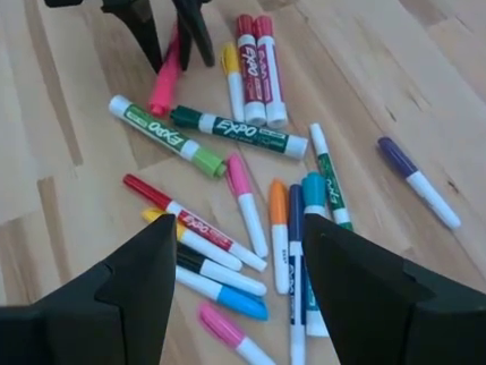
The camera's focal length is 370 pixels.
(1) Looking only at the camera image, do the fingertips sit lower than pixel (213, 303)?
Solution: No
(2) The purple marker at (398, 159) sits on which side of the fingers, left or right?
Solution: right
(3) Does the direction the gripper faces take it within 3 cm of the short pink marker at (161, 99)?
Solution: No
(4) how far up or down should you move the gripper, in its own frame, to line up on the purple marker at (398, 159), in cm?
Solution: down: 4.8
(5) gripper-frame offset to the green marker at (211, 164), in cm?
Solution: left: 0.5 / down: 5.4 / forward: 19.1
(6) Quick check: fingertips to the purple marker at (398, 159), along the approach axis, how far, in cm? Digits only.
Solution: 18.9
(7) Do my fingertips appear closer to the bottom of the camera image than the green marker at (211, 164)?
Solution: Yes
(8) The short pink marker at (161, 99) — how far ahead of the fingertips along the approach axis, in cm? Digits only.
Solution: 23.2
